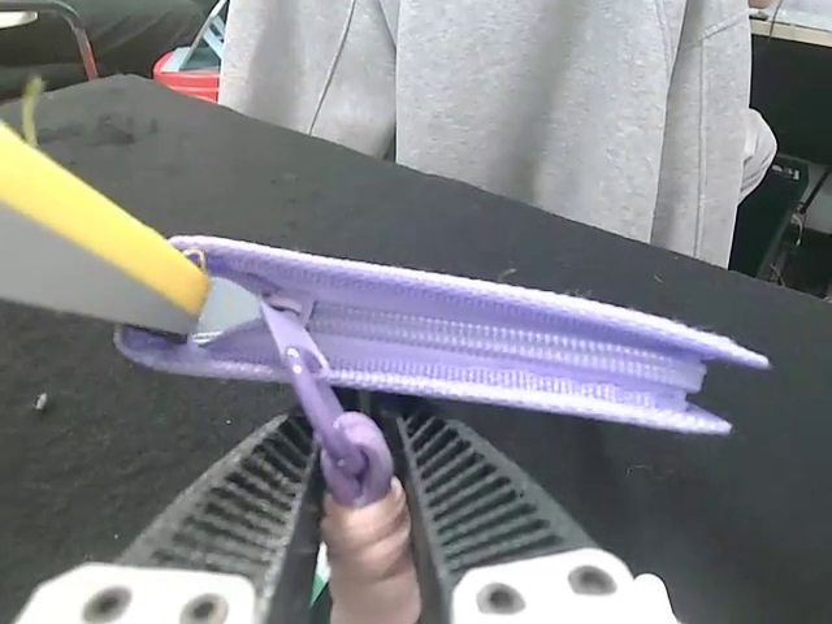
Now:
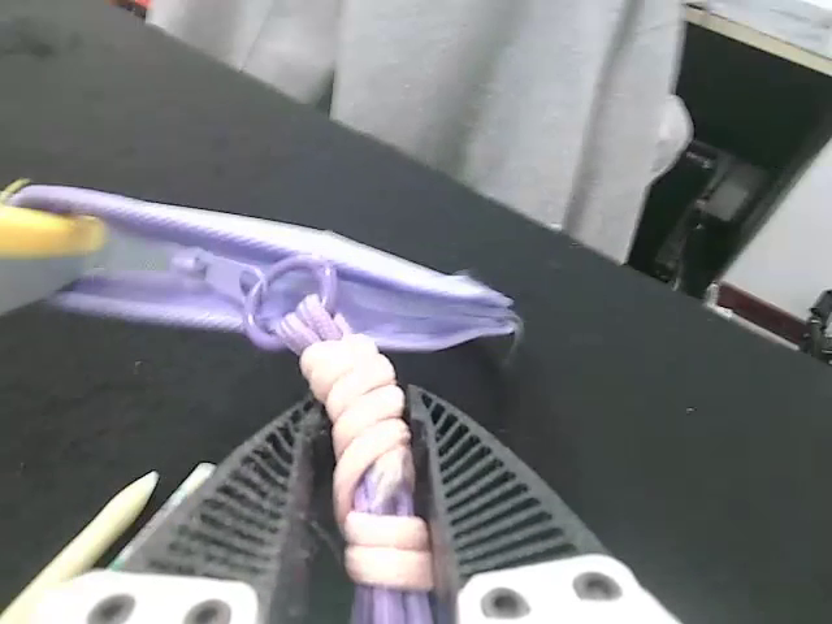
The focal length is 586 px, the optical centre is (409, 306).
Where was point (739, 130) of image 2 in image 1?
[822, 139]
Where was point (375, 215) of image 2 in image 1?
[451, 248]
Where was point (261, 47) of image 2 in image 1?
[324, 114]
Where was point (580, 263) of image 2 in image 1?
[681, 273]
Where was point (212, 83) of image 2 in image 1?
[281, 149]
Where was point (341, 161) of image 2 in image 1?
[411, 202]
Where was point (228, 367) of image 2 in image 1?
hidden
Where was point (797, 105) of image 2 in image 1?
out of view
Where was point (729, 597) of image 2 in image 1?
out of view
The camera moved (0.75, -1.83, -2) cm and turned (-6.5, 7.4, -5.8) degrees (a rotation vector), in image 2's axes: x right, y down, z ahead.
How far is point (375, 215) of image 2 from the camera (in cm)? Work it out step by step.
In image 1: (451, 248)
Lens distortion: small
With the camera's turn undone = (451, 248) rotated by (6.5, -7.4, 5.8) degrees = (384, 181)
Parallax in y = 181 - 215 = -34 px
Pixels from centre = 181 - 306 = -125 px
Depth = (focal length * move down - pixels from centre * move ahead) / parallax = (586 * (-1.83) - (-125) * (-2)) / (-34) = (-1072.38 - 250) / (-34) = -1322.38 / (-34) = 38.9 cm
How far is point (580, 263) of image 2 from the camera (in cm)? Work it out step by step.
In image 1: (681, 273)
Lens distortion: small
With the camera's turn undone = (681, 273) rotated by (6.5, -7.4, 5.8) degrees = (601, 232)
Parallax in y = 232 - 263 = -31 px
Pixels from centre = 232 - 306 = -74 px
Depth = (focal length * move down - pixels from centre * move ahead) / parallax = (586 * (-1.83) - (-74) * (-2)) / (-31) = (-1072.38 - 148) / (-31) = -1220.38 / (-31) = 39.4 cm
